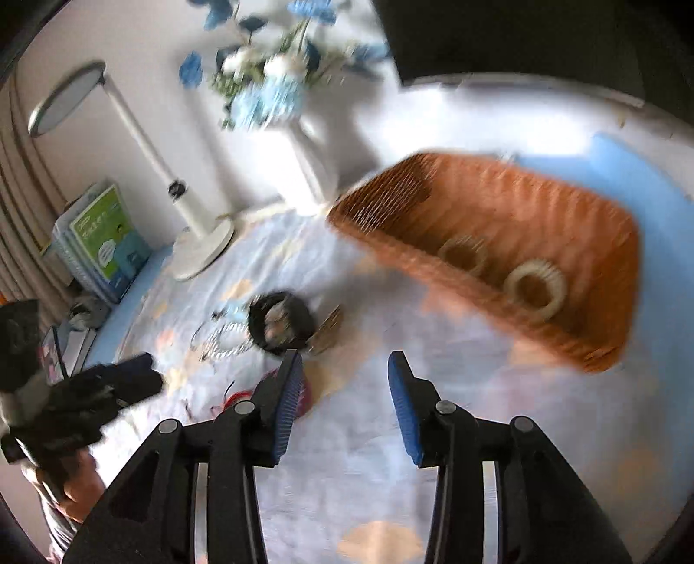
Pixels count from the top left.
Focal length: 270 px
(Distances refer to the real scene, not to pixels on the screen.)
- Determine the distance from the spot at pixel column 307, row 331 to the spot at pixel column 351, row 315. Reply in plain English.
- Around 1.8 inches, point to point.
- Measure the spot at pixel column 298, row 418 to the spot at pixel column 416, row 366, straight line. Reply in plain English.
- My estimate is 4.2 inches.
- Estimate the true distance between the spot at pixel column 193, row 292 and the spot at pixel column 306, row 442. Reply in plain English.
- About 12.7 inches, straight-line.
